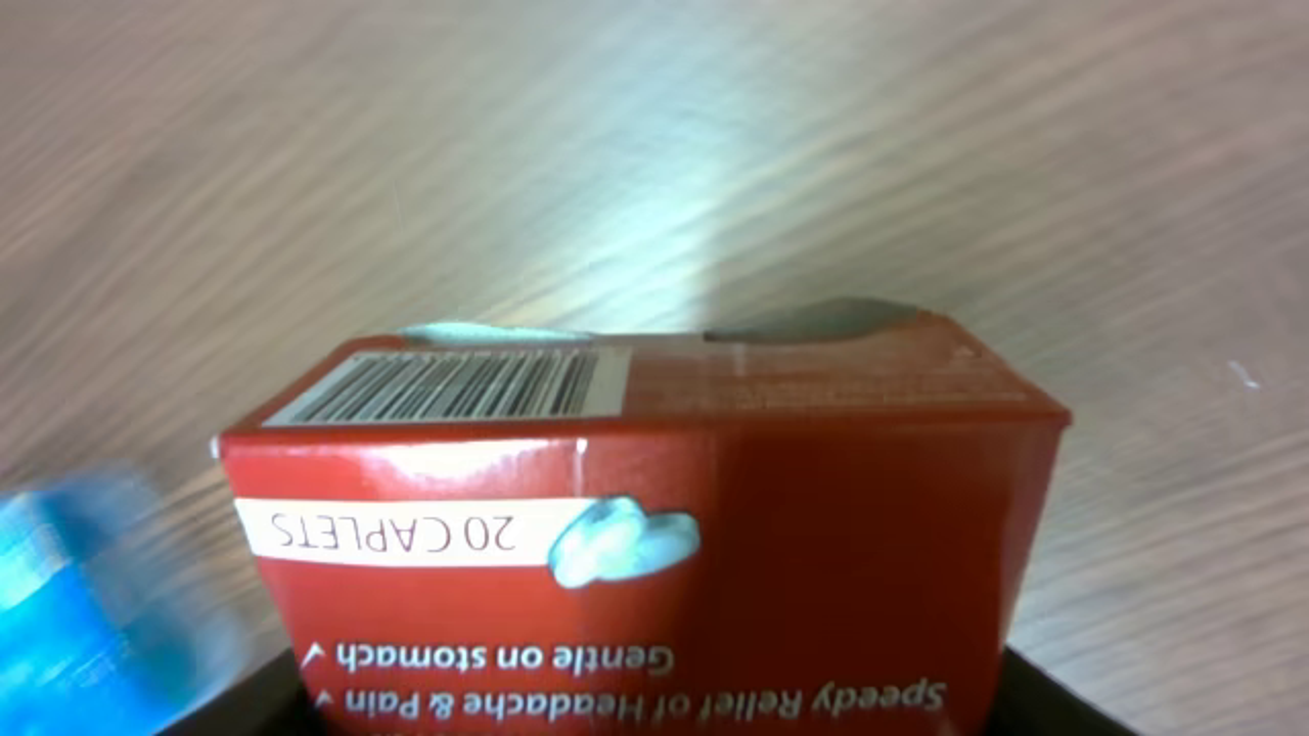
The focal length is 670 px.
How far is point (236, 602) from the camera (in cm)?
29.0
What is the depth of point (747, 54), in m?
0.207
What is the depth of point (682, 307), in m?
0.229
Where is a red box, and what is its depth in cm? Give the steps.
Location: (635, 532)
Endpoints: (242, 515), (1037, 518)
Span in pixels = sqrt((1037 - 242)^2 + (518 - 515)^2) = 795 px
True span: about 6.3 cm
Distance = focal length * true span / span in pixels = 670 * 6.3 / 795 = 5.3 cm
